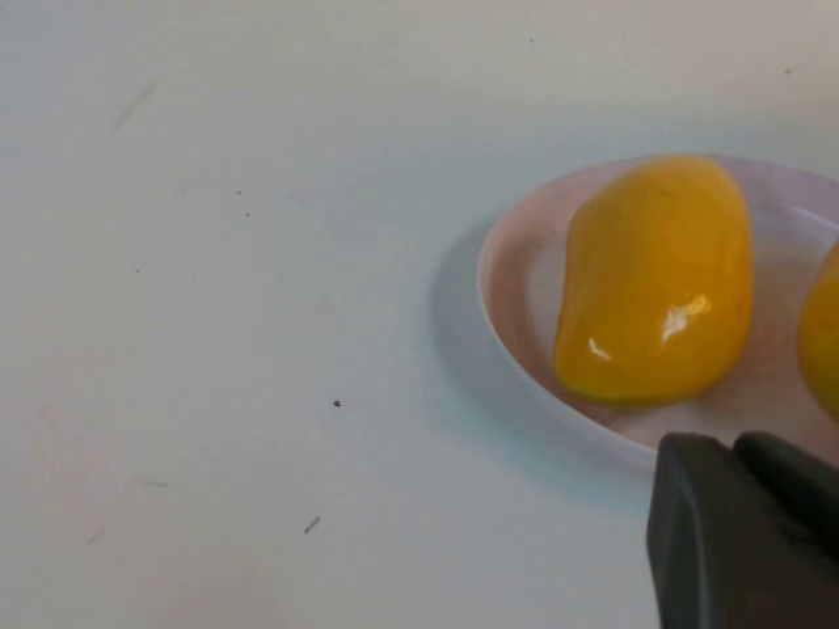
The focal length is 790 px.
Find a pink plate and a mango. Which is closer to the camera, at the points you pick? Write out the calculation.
Pink plate: pixel (793, 203), depth: about 35.3 cm
Mango: pixel (653, 321), depth: about 24.2 cm
Comparison: 24.2 < 35.3
Answer: mango
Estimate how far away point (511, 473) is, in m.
0.261
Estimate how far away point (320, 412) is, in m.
0.282
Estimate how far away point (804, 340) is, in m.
0.267
